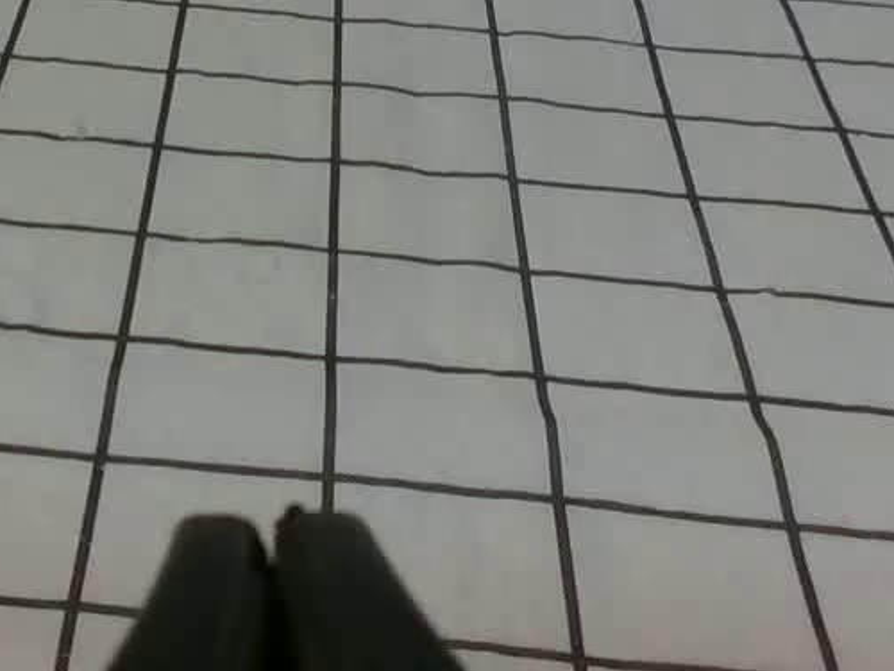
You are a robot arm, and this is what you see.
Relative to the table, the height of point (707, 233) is zero millimetres.
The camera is two hundred fifty-one millimetres above the table.
